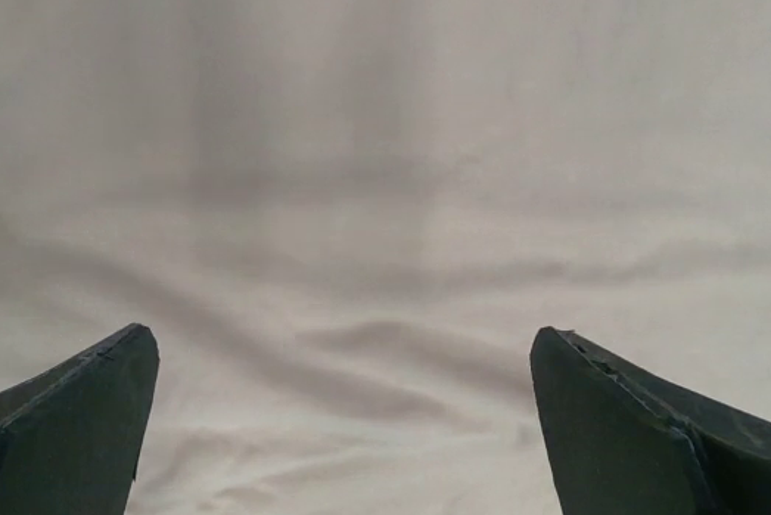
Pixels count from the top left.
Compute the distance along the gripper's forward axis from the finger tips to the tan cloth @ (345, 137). 0.087 meters or so.
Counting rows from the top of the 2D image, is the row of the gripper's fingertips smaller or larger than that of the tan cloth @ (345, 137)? The row number is larger for the gripper's fingertips.
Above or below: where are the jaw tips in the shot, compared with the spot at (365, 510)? In the shot, the jaw tips are above the spot at (365, 510).
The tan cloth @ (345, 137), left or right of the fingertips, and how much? Close to 0.003 meters left.
